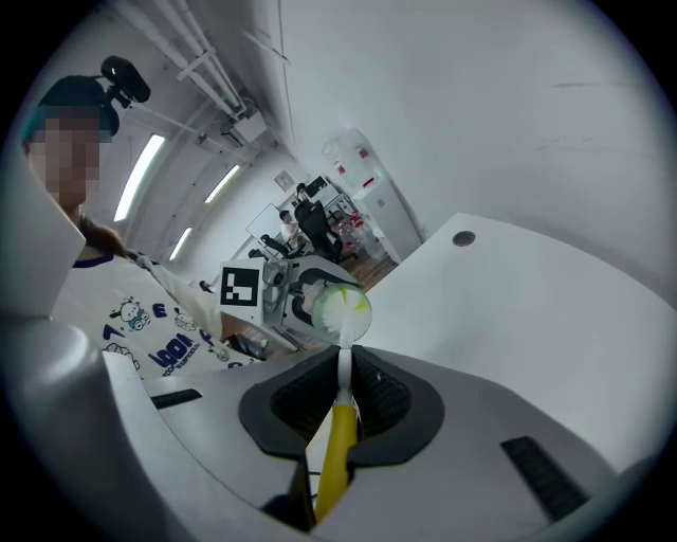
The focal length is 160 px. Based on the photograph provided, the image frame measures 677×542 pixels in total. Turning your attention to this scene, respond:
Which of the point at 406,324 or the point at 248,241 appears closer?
the point at 406,324

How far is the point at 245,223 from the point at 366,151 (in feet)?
15.47

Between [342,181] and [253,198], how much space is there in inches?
136.69

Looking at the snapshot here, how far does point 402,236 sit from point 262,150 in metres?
4.92

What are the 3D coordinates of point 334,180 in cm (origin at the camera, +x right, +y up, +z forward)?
(-17.7, 150.9, 251.4)

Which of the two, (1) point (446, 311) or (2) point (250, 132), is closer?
(1) point (446, 311)

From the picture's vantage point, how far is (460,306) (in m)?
0.30

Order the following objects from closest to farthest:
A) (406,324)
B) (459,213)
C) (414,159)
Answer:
(406,324) < (459,213) < (414,159)

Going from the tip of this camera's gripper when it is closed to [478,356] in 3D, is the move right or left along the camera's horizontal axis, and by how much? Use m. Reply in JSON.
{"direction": "right", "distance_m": 0.243}

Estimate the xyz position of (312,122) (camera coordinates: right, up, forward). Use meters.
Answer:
(-0.348, 1.568, 1.336)

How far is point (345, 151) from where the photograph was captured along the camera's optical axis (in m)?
1.02

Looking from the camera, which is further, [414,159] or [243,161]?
[243,161]

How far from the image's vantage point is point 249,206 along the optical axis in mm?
4277

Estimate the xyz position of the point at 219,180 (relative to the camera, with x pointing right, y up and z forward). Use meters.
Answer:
(-3.138, 2.222, 3.094)

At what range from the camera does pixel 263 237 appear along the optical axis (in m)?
3.46

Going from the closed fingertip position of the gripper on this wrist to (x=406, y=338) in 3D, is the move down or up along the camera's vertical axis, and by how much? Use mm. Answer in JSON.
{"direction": "down", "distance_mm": 103}

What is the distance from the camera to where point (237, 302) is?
175 millimetres

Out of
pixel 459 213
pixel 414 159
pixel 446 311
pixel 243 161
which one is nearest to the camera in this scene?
pixel 446 311

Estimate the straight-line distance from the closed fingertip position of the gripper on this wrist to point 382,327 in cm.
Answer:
32.2

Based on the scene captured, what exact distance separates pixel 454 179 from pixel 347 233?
5.587 ft

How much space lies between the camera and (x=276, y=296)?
194 millimetres

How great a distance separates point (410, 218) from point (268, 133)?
430.4 cm

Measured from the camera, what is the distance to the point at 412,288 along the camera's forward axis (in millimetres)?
419

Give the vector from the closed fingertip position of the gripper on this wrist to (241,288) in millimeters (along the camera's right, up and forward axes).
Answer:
(-119, 30, 69)

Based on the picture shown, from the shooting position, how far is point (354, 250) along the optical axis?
232.5 cm

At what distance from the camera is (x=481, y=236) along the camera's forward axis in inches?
14.33

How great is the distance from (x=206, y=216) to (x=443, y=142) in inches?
236.42
